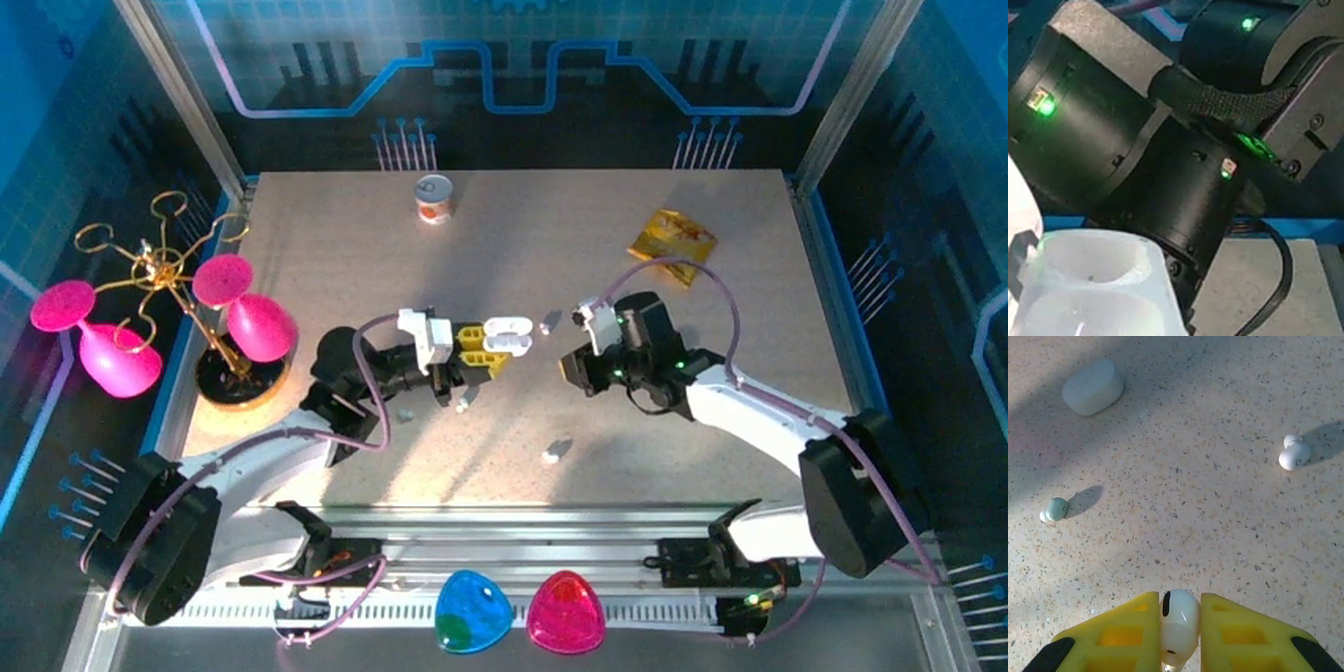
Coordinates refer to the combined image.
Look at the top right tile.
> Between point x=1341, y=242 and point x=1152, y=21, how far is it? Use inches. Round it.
The segment joining point x=1152, y=21 and point x=1341, y=242 has a length of 12 in.
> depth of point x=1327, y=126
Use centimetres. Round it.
From the lens, point x=1327, y=126 is about 26 cm away.
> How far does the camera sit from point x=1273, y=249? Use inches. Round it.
The range from the camera to point x=1273, y=249 is 27 in.
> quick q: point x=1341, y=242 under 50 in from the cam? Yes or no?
yes
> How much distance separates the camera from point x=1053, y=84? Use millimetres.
The distance between the lens and point x=1053, y=84 is 224 mm.
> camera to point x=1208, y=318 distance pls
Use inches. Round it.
The distance between the lens and point x=1208, y=318 is 23 in.
